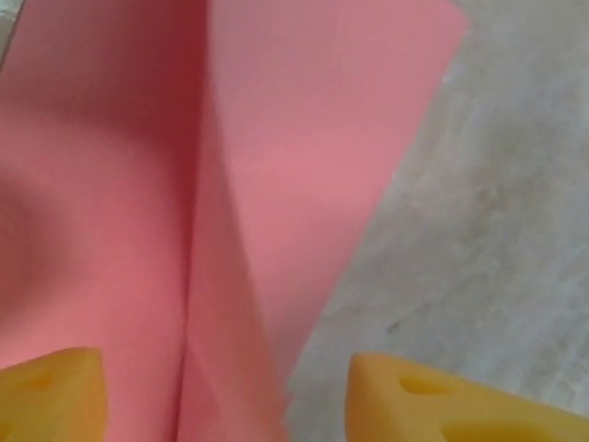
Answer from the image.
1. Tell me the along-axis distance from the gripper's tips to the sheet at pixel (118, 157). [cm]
The fingertips would come level with the sheet at pixel (118, 157) after a forward move of 2.6cm.
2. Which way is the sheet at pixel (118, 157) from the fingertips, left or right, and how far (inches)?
Laterally, the sheet at pixel (118, 157) lies away from the gripper tips by 0.7in left.
